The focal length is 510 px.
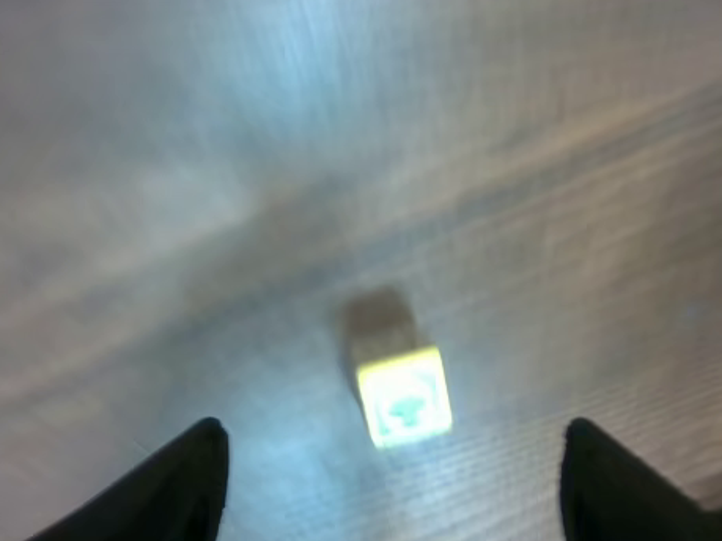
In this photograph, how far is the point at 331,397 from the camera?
0.664 feet

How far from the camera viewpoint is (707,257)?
0.215m

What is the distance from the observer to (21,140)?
0.553ft

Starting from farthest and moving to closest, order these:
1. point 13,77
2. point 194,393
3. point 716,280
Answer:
point 716,280 > point 194,393 > point 13,77

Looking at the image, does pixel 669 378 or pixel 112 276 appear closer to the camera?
pixel 112 276

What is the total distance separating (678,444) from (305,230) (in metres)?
0.202

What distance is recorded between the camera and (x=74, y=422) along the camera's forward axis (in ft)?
0.622

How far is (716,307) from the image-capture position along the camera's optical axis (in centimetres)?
22.1

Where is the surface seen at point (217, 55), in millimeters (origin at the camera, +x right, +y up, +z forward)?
(-48, 71, 171)

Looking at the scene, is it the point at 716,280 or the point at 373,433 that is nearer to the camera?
the point at 373,433

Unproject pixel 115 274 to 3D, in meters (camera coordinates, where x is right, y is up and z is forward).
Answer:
(-0.085, -0.001, 0.181)

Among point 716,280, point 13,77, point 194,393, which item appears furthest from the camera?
point 716,280

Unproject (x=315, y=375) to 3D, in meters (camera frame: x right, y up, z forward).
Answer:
(-0.017, -0.040, 0.200)

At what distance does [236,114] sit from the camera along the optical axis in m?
0.176

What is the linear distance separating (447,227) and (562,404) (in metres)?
0.096

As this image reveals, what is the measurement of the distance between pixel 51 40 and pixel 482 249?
0.533ft

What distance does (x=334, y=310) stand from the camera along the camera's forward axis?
0.641 ft

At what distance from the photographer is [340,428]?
20.6cm

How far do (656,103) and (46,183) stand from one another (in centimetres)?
22.7

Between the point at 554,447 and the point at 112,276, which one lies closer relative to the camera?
the point at 112,276

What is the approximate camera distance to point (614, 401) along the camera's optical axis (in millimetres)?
223

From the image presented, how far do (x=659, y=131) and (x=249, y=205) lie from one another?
0.165 meters

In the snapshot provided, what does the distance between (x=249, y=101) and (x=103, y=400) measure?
119 mm
